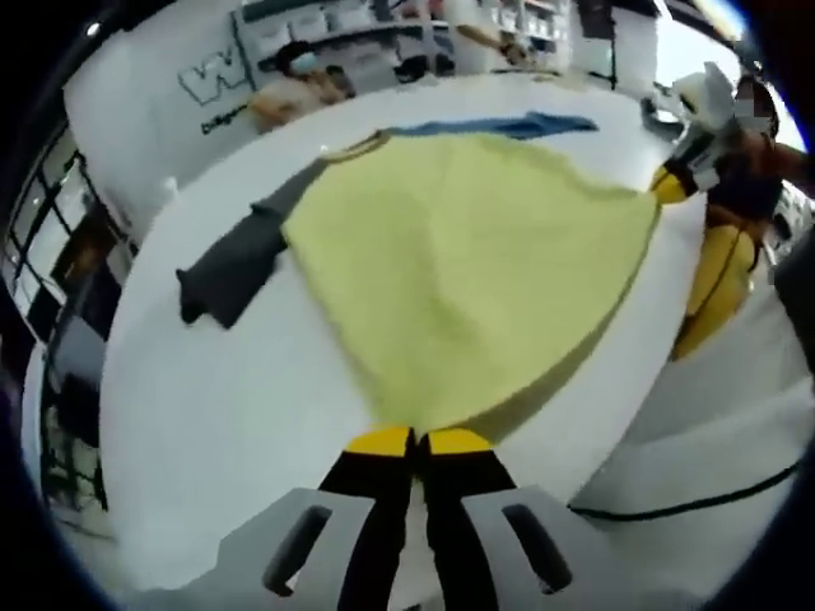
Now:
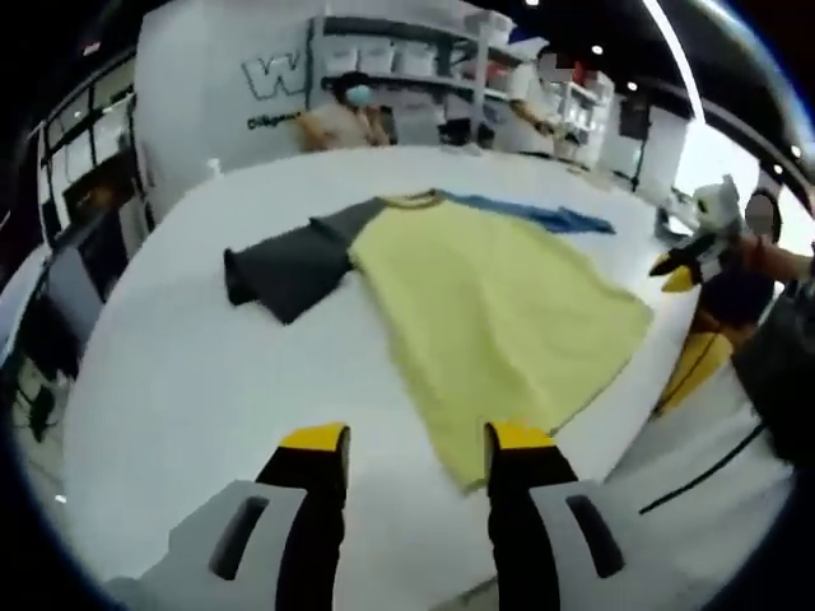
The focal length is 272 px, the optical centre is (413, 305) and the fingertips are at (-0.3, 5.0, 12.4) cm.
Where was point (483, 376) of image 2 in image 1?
[434, 339]
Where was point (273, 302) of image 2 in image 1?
[217, 309]
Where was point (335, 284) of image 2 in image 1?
[270, 270]
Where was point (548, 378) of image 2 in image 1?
[523, 323]
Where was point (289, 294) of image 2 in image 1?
[223, 298]
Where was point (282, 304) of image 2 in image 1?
[222, 310]
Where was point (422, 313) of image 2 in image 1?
[356, 278]
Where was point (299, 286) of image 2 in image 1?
[232, 286]
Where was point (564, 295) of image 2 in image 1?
[537, 208]
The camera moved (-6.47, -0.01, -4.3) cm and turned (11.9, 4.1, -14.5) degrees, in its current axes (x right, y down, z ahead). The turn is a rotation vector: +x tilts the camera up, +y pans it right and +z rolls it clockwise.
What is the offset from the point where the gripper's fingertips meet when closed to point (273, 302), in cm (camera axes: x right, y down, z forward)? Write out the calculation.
In image 1: (217, 309)
Lens distortion: too large to triangulate
Estimated depth ≈ 24.2 cm
Right of the camera ≈ -13.8 cm
Down from the camera ≈ -0.4 cm
From the fingertips = (right, down, depth) - fingertips = (-13.8, -0.4, 24.2) - (-0.3, 5.0, 12.4) = (-13.5, -5.4, 11.8) cm
Between the fingers? no
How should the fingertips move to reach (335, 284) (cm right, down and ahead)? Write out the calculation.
In image 1: (270, 270)
Lens distortion: too large to triangulate
Estimated depth ≈ 27.6 cm
Right of the camera ≈ -8.1 cm
Down from the camera ≈ -2.3 cm
From the fingertips = (right, down, depth) - fingertips = (-8.1, -2.3, 27.6) - (-0.3, 5.0, 12.4) = (-7.8, -7.3, 15.2) cm
Between the fingers? no
